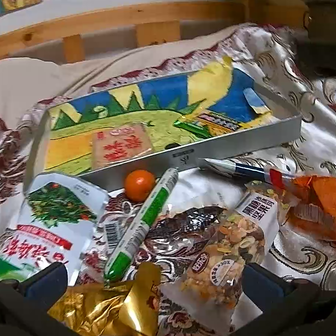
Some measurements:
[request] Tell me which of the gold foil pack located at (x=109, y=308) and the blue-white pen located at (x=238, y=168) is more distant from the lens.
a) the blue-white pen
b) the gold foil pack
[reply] a) the blue-white pen
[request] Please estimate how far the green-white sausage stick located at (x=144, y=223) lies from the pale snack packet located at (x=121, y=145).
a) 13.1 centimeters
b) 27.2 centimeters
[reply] a) 13.1 centimeters
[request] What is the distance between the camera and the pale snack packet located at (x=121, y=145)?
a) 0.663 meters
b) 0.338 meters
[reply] b) 0.338 meters
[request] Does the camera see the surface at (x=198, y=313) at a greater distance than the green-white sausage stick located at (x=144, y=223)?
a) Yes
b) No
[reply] b) No
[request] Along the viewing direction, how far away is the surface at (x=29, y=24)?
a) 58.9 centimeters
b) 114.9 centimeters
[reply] a) 58.9 centimeters
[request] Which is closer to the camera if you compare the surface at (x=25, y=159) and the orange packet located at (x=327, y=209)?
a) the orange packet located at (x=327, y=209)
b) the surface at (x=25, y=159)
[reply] a) the orange packet located at (x=327, y=209)
